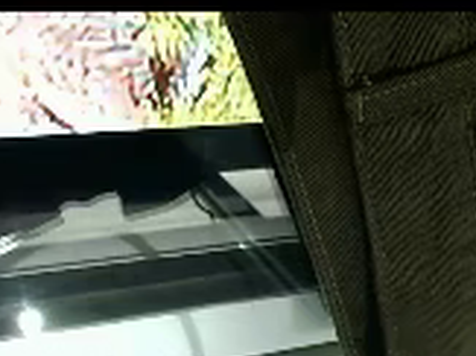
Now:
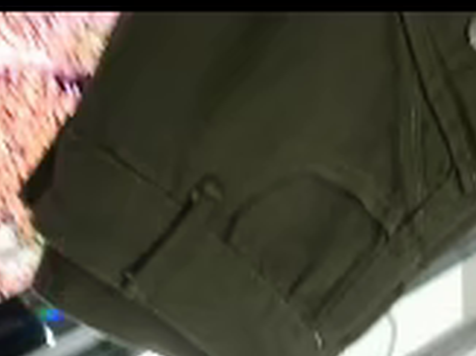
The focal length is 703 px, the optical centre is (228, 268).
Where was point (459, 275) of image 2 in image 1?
out of view
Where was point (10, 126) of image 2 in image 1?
out of view
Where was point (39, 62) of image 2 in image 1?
out of view
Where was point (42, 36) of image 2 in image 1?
out of view
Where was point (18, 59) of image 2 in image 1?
out of view
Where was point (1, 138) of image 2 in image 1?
out of view
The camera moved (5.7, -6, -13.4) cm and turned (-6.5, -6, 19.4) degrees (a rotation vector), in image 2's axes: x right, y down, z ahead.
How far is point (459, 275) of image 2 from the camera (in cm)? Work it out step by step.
Match in image 1: out of view, so can't triangulate
Depth by eye ≈ 43.0 cm
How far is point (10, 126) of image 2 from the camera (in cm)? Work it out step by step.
Match in image 1: out of view, so can't triangulate
Depth by eye ≈ 30.0 cm
